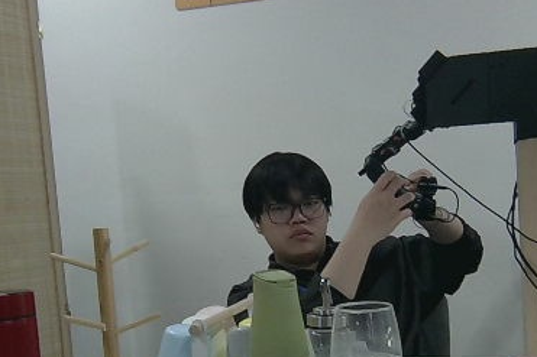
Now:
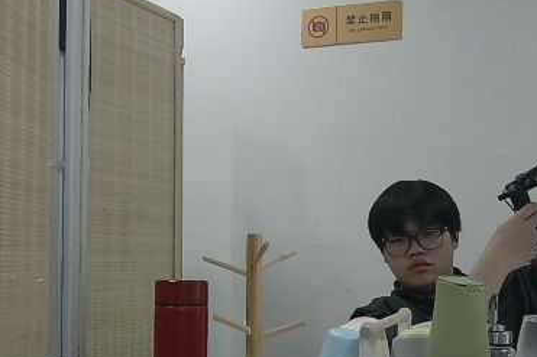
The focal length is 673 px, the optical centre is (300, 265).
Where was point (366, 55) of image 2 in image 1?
[243, 16]
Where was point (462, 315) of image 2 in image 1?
[275, 311]
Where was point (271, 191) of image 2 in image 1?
[158, 161]
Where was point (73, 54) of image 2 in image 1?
out of view
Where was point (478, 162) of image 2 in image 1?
[360, 121]
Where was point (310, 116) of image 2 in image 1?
[191, 82]
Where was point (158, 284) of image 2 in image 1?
out of view
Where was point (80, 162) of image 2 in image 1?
out of view
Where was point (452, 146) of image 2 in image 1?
[334, 106]
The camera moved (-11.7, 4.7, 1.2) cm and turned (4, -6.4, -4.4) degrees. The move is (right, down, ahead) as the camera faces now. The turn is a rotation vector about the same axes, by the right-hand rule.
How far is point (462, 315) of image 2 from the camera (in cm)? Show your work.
Match in image 1: (275, 311)
Lens distortion: small
Without the rotation = (275, 311) rotated by (-4, 6.4, 4.4) degrees = (345, 359)
Parallax in x = 345 - 462 = -117 px
Pixels from centre = 345 - 300 = 45 px
Depth = (focal length * move right - pixels from centre * move ahead) / parallax = (673 * (-11.7) - 45 * 1.2) / (-117) = (-7874.1 - 54) / (-117) = -7928.1 / (-117) = 67.8 cm
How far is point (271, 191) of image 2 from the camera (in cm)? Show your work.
Match in image 1: (158, 161)
Lens distortion: small
Without the rotation = (158, 161) rotated by (-4, 6.4, 4.4) degrees = (242, 203)
Parallax in x = 242 - 271 = -29 px
Pixels from centre = 242 - 300 = -58 px
Depth = (focal length * move right - pixels from centre * move ahead) / parallax = (673 * (-11.7) - (-58) * 1.2) / (-29) = (-7874.1 - (-69.6)) / (-29) = -7804.5 / (-29) = 269.1 cm
